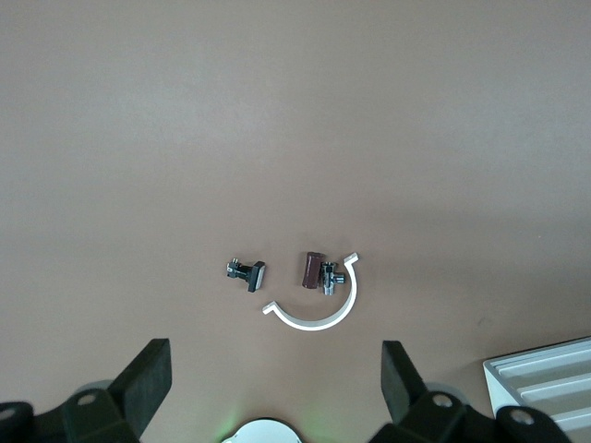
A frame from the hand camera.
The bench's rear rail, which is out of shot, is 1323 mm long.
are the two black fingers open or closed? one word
Open
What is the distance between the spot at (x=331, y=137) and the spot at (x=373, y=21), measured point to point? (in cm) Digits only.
19.4
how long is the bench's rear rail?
1323 mm
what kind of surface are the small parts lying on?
They're on a smooth, plain beige-grey surface.
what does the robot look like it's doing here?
It seems to be getting ready to pick up one of the small loose parts.
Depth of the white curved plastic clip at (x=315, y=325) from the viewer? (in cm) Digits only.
65.8
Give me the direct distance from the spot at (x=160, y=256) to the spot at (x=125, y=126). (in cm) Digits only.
23.6
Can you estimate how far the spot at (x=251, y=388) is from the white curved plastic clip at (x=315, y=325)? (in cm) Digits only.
19.2
